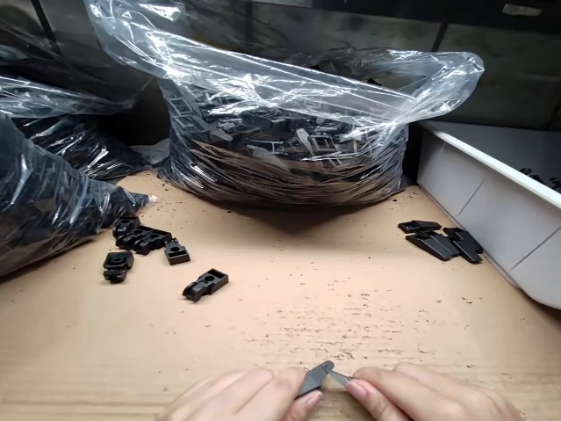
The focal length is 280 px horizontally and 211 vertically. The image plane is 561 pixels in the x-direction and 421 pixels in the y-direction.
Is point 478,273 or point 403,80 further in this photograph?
point 403,80

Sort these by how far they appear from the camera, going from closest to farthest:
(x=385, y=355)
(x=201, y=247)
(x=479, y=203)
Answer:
(x=385, y=355) → (x=201, y=247) → (x=479, y=203)

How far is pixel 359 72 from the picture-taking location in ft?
1.184

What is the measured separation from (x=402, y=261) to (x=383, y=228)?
0.075m

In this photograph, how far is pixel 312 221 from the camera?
0.356 metres

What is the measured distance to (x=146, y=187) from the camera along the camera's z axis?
1.390 feet

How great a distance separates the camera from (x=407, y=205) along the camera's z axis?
0.415 meters

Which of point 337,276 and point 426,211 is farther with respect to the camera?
point 426,211

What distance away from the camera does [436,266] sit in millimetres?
281

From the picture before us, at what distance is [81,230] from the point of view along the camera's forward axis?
0.908 ft

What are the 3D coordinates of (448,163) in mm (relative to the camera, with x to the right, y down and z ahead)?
(239, -86, 401)

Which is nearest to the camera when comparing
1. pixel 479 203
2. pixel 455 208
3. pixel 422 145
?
pixel 479 203

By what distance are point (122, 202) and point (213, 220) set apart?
0.100 m

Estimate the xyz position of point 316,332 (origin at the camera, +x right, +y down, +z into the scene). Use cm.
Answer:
(2.8, 12.5, 20.0)

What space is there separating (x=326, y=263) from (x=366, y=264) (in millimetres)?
42

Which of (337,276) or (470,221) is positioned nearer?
(337,276)

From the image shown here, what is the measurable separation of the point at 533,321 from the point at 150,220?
1.343 ft

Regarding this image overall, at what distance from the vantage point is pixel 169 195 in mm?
402

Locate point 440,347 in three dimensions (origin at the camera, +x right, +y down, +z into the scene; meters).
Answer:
(0.123, 0.138, 0.190)

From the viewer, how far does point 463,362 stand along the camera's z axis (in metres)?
0.179

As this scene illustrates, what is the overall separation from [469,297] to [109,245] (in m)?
0.358

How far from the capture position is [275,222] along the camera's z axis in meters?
0.350

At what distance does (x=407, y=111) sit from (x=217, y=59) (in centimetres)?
14.7
